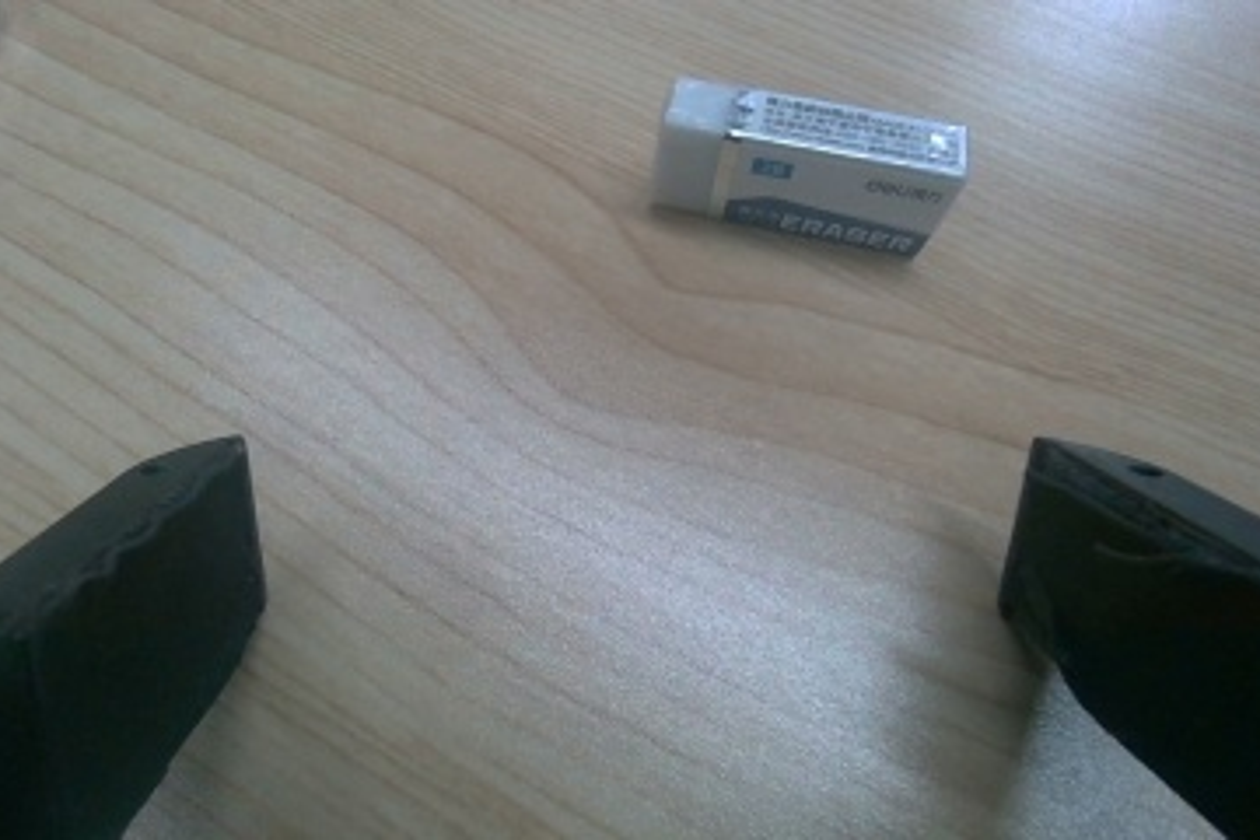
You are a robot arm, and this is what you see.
Question: What depth does the camera see the small boxy eraser at, in centimeters?
Answer: 10.9 cm.

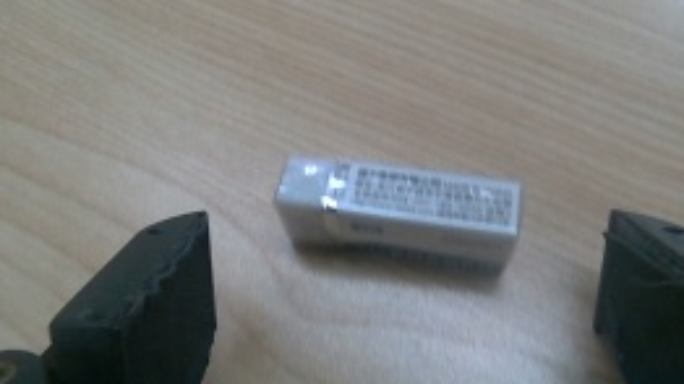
Question: What depth does the camera see the small white eraser at pixel (416, 210) at, in centimeters?
Answer: 9.8 cm.

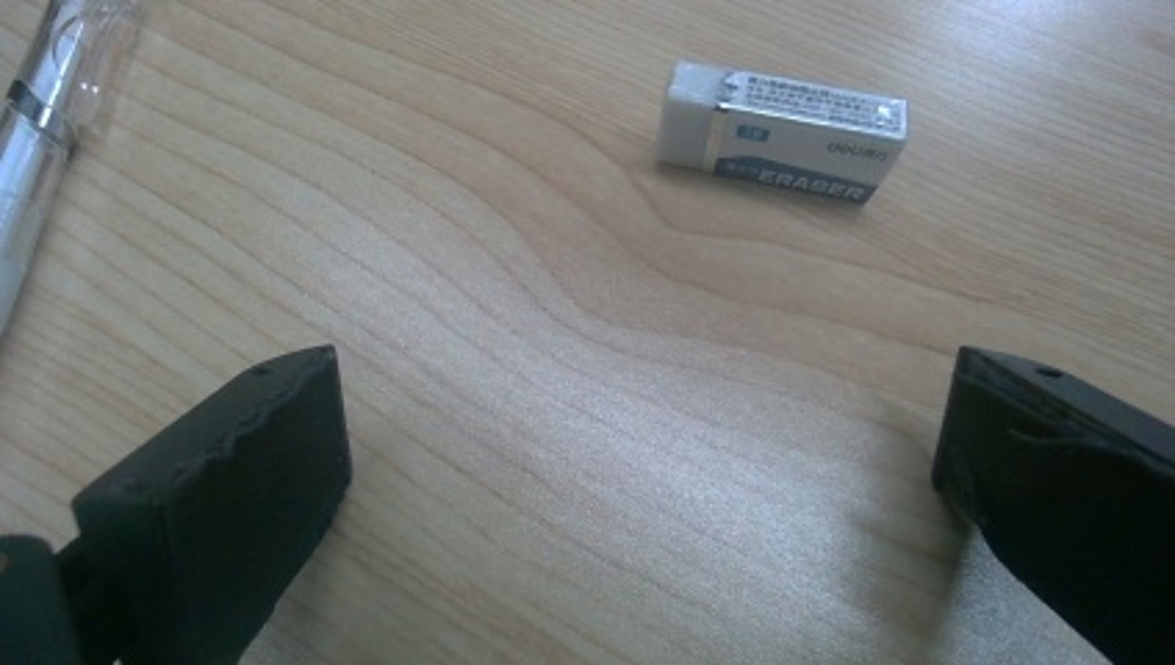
Question: What depth does the camera see the small boxy eraser at, in centimeters?
Answer: 10.8 cm.

